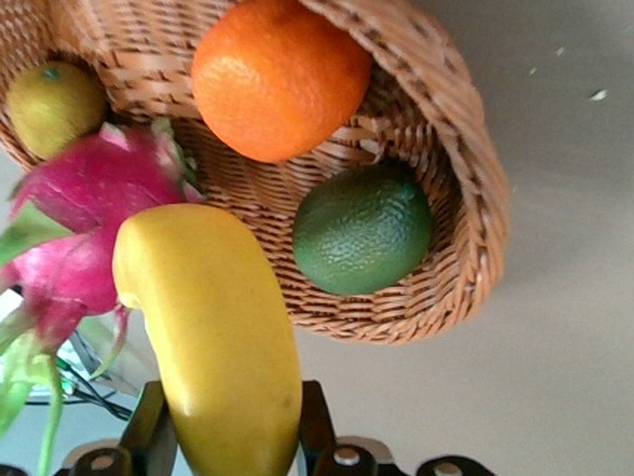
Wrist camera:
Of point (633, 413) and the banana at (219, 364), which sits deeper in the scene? I think point (633, 413).
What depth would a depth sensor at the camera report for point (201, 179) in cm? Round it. I'd estimate 39 cm.
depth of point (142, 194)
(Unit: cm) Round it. The depth is 32 cm.
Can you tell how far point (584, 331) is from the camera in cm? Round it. Estimated at 35 cm.
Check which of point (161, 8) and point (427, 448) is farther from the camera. That would be point (427, 448).
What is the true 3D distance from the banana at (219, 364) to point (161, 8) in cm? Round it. Roughly 24 cm in a straight line.
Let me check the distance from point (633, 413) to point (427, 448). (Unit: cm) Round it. About 22 cm, straight-line.
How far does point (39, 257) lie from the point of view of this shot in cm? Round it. It's 30 cm away.
